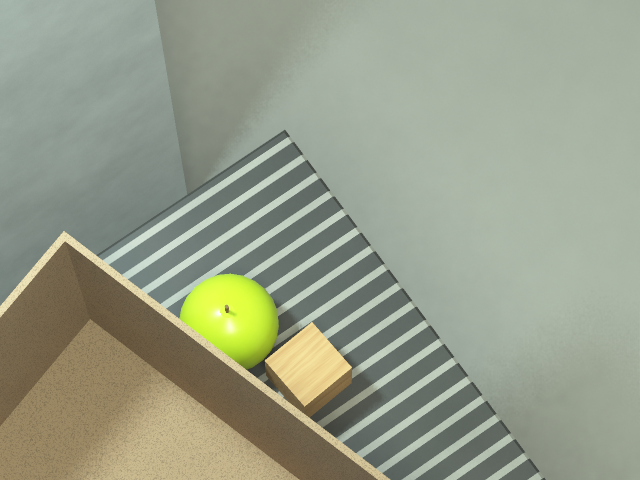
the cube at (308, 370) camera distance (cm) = 168
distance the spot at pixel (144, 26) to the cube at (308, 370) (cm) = 42
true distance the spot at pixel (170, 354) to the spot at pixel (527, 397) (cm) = 78
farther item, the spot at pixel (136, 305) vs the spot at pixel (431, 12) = spot at pixel (431, 12)
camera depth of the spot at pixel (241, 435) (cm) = 171
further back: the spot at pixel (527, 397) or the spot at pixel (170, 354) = spot at pixel (527, 397)
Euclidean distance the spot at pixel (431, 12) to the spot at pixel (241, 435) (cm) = 86
